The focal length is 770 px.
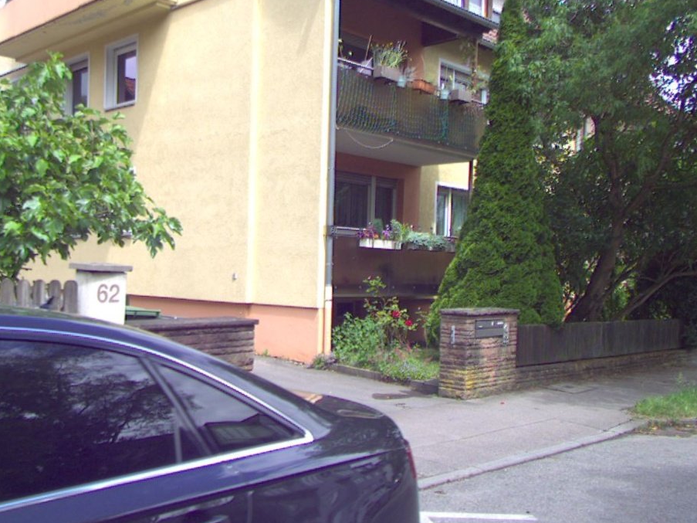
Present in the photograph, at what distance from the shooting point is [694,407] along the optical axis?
412 inches

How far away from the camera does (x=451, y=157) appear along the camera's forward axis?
1697 cm

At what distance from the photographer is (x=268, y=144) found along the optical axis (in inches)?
540

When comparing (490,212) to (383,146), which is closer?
(490,212)

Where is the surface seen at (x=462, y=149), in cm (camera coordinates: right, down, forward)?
(223, -219, 1649)

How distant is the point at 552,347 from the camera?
12801 millimetres

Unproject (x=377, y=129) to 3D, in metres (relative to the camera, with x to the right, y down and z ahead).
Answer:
(0.46, -2.26, 14.09)

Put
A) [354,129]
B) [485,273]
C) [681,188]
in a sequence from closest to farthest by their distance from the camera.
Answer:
[485,273]
[354,129]
[681,188]

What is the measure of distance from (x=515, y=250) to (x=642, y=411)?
3.33 m

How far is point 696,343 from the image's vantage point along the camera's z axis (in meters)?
17.8

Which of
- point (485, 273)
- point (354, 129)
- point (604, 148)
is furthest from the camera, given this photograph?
point (604, 148)

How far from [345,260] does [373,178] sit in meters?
3.99

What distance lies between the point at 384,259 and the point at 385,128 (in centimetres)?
228

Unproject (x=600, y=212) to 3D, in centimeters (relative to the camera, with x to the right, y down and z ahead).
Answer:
(514, -98, 1750)

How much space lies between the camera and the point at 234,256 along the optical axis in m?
14.0

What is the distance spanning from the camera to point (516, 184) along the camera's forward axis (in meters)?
13.0

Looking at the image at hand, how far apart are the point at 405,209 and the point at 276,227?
4819 mm

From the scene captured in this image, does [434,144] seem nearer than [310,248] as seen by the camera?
No

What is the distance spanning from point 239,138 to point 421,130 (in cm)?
353

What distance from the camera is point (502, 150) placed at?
43.1ft

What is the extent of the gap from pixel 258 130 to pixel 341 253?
8.76 feet

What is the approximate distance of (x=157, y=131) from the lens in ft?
51.2

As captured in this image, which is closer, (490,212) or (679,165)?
(490,212)
